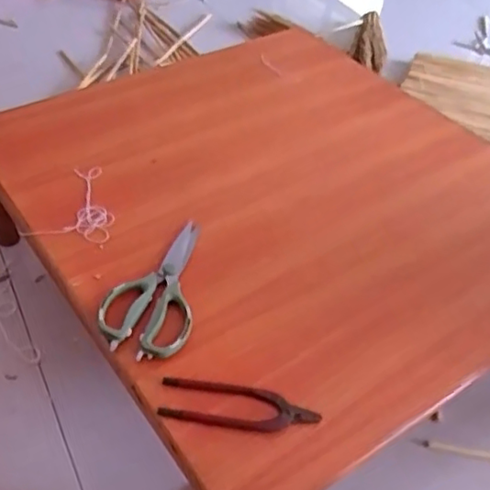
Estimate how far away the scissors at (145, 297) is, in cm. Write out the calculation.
Opposite edges: (97, 322), (198, 232)
Real size parallel to the image plane ≈ 15.9 cm
Size in the image = √((198 - 97)² + (322 - 232)²) = 135 px
Focal length ≈ 620 px
Depth = focal length × real size / size in the image = 620 × 15.9 / 135 = 73.0 cm
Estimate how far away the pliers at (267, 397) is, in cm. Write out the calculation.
Opposite edges: (157, 409), (321, 419)
Real size parallel to the image plane ≈ 16.4 cm
Size in the image = √((321 - 157)² + (419 - 409)²) = 164 px
Depth = focal length × real size / size in the image = 620 × 16.4 / 164 = 62.0 cm
